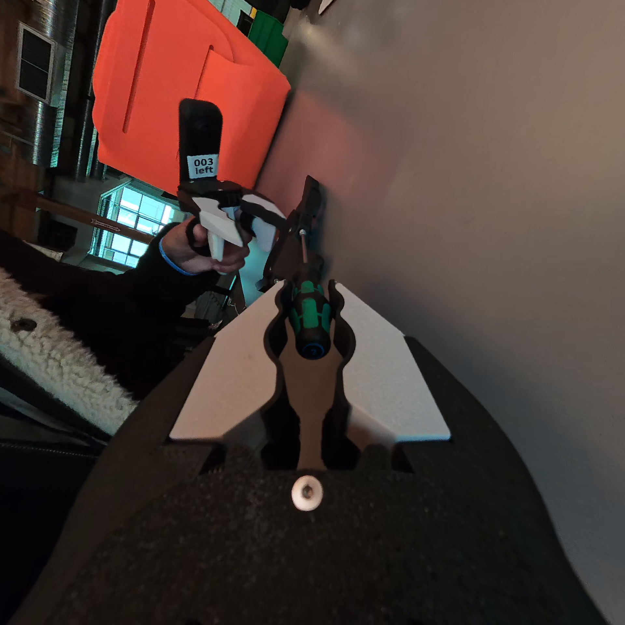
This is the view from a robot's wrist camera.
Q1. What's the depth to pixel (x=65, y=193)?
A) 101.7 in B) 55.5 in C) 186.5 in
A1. C

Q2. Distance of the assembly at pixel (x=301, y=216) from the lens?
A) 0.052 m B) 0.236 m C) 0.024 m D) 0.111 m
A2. B

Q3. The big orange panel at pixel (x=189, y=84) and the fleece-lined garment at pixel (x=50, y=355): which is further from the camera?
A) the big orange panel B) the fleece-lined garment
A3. A

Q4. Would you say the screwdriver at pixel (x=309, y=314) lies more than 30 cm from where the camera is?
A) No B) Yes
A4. A

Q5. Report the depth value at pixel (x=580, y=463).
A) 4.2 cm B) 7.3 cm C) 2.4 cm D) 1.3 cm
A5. B

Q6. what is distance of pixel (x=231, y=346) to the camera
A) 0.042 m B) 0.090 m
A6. B

